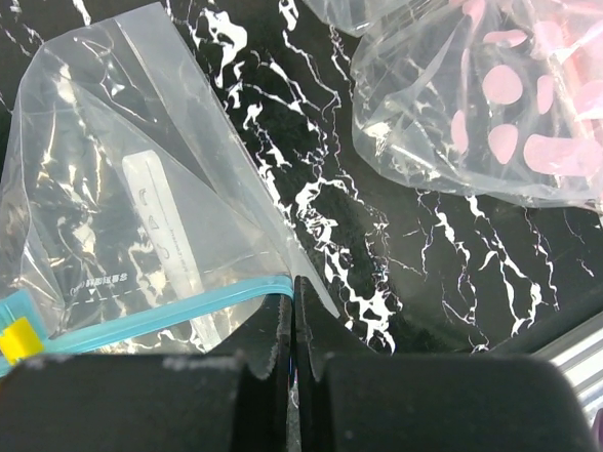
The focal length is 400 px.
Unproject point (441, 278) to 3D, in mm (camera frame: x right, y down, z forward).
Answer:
(126, 47, 361)

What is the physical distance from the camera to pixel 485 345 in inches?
14.76

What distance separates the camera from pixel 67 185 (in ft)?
0.95

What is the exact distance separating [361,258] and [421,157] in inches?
5.02

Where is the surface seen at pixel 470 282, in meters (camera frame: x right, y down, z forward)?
(0.155, 0.052, 0.367)

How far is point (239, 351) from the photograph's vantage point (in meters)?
0.08

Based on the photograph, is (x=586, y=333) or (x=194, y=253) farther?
(x=586, y=333)

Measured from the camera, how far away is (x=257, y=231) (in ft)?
1.00

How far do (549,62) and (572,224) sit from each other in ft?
0.62

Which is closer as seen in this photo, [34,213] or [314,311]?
[314,311]

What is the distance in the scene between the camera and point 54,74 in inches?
11.29

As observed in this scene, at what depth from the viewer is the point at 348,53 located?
332 millimetres

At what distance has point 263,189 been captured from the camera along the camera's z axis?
0.32 meters

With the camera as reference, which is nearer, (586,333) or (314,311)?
(314,311)

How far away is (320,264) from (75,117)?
0.22 metres

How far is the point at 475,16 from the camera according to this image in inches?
9.89

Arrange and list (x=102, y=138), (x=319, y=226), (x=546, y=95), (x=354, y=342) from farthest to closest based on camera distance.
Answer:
(x=319, y=226)
(x=102, y=138)
(x=546, y=95)
(x=354, y=342)

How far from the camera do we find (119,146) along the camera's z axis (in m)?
0.29

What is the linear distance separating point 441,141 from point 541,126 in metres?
0.09

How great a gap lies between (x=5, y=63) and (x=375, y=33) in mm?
268

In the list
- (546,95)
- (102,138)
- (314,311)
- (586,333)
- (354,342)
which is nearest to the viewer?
(354,342)

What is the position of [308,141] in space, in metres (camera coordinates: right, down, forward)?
(0.005, -0.068, 0.329)

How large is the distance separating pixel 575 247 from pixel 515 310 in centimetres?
8.8
